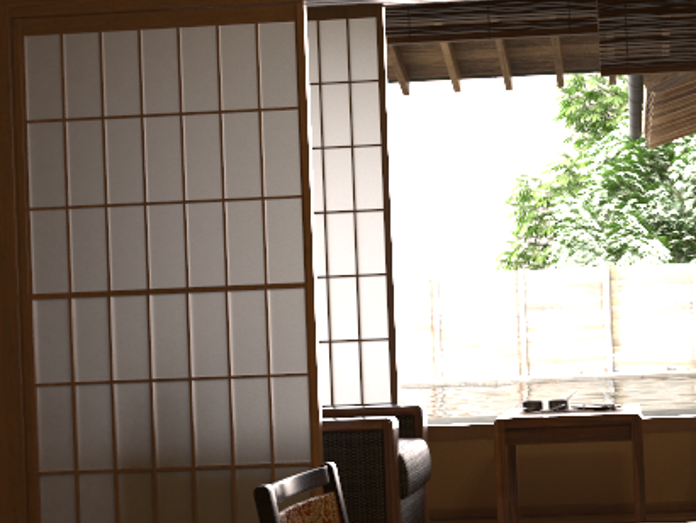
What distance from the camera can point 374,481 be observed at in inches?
209

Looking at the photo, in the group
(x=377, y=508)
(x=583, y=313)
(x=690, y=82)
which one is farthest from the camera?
(x=583, y=313)

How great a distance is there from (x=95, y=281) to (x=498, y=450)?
404cm

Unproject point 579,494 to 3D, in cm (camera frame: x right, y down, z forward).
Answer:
(101, 102, 648)

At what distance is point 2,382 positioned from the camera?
17.0 feet

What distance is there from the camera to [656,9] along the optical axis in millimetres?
6554

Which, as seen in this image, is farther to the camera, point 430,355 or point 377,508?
point 430,355

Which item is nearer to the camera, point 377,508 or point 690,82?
point 377,508

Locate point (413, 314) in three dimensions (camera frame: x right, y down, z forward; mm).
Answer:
(559, 454, 12800)

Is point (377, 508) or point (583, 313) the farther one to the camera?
point (583, 313)

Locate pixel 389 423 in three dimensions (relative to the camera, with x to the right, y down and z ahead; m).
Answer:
(0.15, 0.57, 5.31)

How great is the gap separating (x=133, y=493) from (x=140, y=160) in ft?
6.22

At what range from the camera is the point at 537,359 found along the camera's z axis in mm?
12592

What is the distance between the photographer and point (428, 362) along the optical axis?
1276 cm

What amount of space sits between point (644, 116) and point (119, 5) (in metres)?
6.11

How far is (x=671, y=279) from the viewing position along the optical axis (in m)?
12.4

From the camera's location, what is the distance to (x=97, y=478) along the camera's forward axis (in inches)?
347

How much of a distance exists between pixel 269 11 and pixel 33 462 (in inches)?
66.9

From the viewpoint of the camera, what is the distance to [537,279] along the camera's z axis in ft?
41.4

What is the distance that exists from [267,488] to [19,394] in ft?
7.62

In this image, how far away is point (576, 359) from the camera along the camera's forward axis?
1252cm

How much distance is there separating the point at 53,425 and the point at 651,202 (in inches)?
377

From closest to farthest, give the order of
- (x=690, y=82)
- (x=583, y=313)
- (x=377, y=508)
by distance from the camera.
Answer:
(x=377, y=508), (x=690, y=82), (x=583, y=313)
